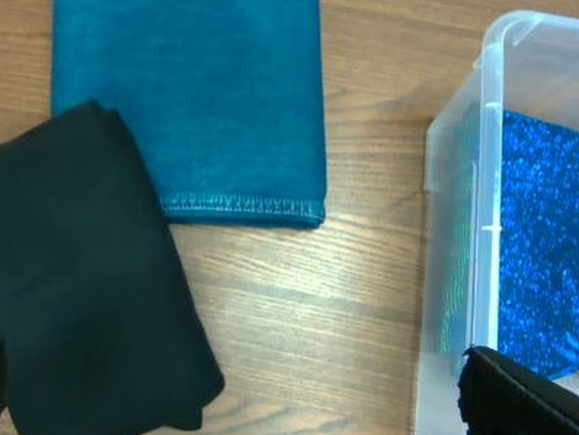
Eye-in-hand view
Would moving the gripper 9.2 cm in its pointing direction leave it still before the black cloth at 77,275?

Yes

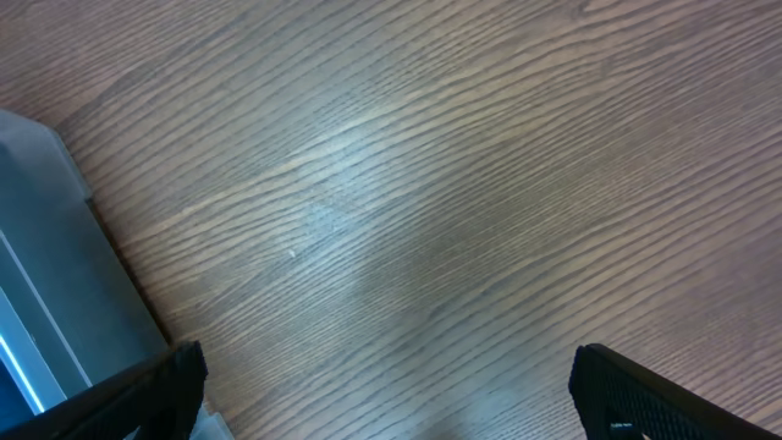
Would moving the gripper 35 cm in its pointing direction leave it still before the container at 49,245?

No

